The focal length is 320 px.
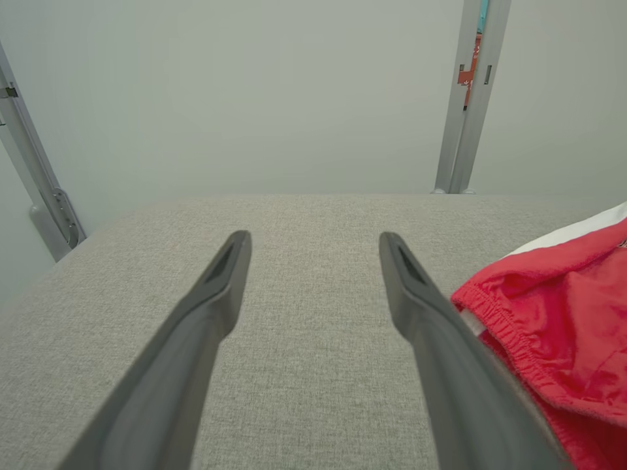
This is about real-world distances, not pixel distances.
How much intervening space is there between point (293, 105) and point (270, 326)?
0.543 metres

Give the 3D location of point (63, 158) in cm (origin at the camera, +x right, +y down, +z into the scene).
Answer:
(-63.1, -19.4, 77.0)

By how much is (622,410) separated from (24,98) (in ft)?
3.491

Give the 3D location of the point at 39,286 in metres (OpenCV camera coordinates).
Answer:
(-0.285, 0.054, 0.318)

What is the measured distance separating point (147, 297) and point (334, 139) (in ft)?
1.746

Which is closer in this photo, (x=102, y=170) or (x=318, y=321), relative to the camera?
(x=318, y=321)

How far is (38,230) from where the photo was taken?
0.727 m

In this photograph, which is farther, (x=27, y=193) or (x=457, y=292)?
(x=27, y=193)

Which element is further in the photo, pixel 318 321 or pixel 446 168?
pixel 446 168

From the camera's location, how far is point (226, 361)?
0.727 ft

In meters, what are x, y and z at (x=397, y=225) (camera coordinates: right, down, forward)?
(0.093, -0.011, 0.357)

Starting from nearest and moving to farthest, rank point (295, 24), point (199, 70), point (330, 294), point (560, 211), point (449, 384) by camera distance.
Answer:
point (449, 384) → point (330, 294) → point (560, 211) → point (295, 24) → point (199, 70)

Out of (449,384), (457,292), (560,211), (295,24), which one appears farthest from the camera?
(295,24)

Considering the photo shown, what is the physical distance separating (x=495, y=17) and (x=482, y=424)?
0.718m

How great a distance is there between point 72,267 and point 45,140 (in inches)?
24.73

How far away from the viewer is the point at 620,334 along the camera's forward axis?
0.684 feet

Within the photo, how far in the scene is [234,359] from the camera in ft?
0.731

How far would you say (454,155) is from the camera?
2.297 ft

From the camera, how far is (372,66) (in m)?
0.614

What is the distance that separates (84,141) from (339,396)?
2.797 feet

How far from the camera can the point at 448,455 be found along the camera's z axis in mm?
63

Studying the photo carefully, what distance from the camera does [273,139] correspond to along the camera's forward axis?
27.87 inches

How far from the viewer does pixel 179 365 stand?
0.063 meters
